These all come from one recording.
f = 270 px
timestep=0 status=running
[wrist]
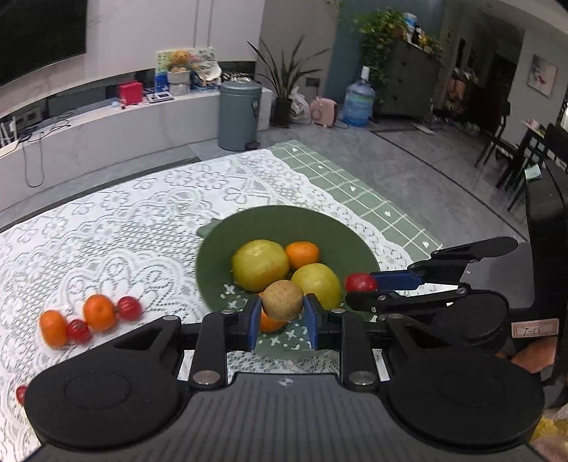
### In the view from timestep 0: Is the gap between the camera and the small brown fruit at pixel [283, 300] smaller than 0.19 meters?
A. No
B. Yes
B. Yes

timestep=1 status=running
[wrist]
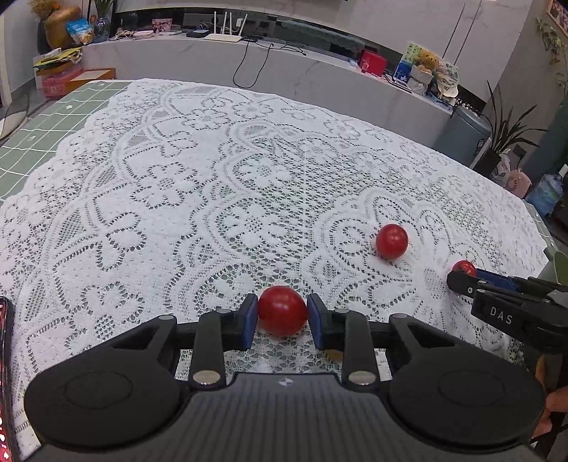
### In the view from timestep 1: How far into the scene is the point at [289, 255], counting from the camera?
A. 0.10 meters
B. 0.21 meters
B. 0.21 meters

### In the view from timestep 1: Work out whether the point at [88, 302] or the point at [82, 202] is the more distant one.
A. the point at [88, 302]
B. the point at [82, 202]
B. the point at [82, 202]

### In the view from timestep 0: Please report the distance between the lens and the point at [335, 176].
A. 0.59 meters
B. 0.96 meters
A. 0.59 meters

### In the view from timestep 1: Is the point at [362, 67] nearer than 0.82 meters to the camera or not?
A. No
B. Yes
A. No

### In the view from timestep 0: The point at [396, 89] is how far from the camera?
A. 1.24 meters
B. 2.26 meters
B. 2.26 meters

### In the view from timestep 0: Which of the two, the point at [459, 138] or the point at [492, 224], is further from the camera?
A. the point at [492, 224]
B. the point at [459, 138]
B. the point at [459, 138]

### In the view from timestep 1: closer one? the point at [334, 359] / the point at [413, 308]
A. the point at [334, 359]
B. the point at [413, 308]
A. the point at [334, 359]

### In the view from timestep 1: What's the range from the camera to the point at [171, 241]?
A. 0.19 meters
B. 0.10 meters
A. 0.19 meters

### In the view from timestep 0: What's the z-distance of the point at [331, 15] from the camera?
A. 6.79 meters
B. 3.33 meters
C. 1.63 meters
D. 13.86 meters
C. 1.63 meters

